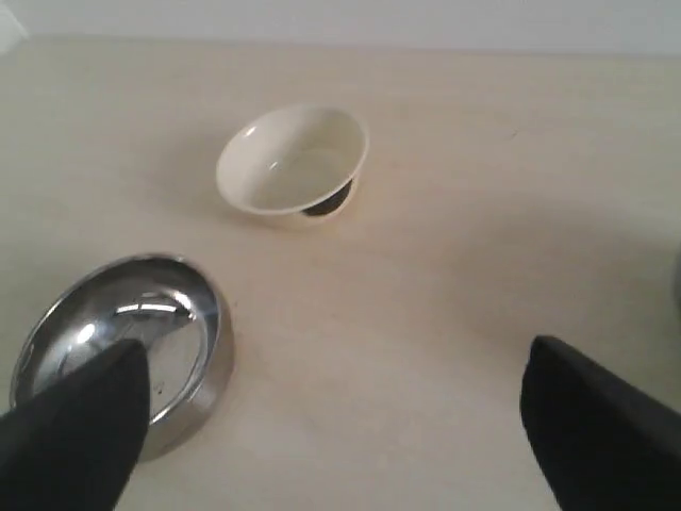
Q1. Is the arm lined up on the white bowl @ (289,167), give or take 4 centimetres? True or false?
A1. false

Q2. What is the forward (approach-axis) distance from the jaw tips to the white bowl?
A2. 36.5 centimetres in the pointing direction.

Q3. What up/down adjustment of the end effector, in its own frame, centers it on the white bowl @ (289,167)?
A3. It's 3.7 centimetres down in the gripper's frame.

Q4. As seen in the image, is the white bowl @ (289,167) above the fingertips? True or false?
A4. True.

